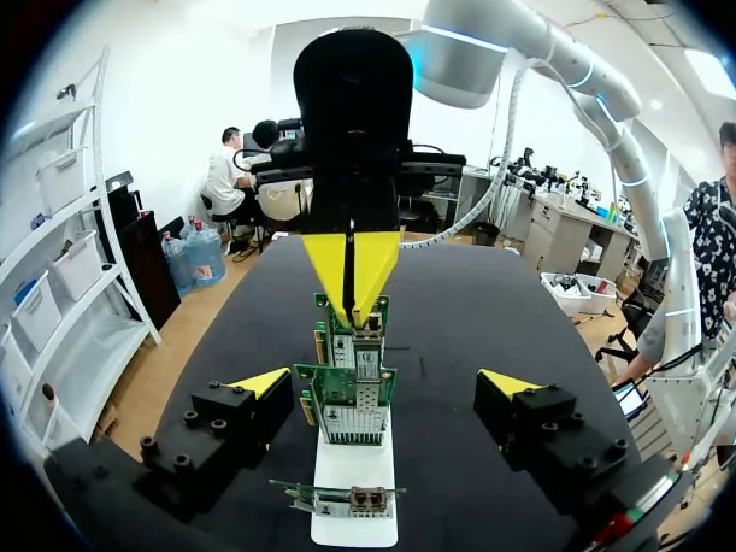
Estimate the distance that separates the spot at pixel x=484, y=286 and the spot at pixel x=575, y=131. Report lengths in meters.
That's roughly 3.30 m.

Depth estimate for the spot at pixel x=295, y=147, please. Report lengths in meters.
That's 0.14 m.

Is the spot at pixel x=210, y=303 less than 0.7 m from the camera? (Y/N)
N.

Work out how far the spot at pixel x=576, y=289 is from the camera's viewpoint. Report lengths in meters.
About 1.47 m from the camera.

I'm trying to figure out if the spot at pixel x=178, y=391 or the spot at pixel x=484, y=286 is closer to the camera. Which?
The spot at pixel x=178, y=391.

